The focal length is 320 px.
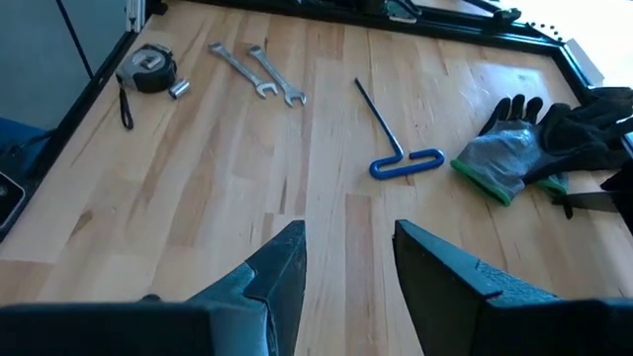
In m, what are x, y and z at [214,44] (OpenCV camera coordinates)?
(-0.166, -0.208, 0.488)

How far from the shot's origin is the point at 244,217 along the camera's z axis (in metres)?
0.336

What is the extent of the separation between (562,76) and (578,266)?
0.388 meters

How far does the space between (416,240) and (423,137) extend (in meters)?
0.376

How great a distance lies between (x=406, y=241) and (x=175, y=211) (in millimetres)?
295

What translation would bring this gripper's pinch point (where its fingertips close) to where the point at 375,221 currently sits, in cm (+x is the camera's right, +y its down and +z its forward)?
(4.7, 2.7, 24.6)

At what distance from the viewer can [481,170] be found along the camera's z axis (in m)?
0.378

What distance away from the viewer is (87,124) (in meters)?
0.375

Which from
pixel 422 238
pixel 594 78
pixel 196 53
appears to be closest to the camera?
pixel 422 238

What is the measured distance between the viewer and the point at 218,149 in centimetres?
38.0

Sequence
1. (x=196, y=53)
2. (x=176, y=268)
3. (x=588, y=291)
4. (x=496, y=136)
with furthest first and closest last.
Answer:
(x=196, y=53), (x=496, y=136), (x=588, y=291), (x=176, y=268)

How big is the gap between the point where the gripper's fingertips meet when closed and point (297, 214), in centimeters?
24.2

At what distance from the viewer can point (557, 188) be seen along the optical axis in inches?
15.54

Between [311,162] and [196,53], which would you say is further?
[196,53]

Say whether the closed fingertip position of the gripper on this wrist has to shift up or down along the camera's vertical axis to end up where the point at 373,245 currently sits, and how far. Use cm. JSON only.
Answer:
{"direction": "down", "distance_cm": 5.1}

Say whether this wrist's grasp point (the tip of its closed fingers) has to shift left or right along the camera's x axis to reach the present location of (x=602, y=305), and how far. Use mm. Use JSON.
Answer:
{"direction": "right", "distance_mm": 21}

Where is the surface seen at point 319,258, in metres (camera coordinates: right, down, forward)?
(-0.003, 0.079, 0.322)

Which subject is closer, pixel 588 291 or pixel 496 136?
pixel 588 291

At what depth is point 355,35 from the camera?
0.560 meters

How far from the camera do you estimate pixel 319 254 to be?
324 millimetres

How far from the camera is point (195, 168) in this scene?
361 millimetres

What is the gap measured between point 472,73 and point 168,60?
1.550ft

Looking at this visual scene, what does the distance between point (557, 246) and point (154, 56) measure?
0.546 meters

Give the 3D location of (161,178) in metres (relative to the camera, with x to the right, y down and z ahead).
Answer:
(-0.176, -0.002, 0.349)

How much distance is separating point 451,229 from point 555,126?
0.791ft

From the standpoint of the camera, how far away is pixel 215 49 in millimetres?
481
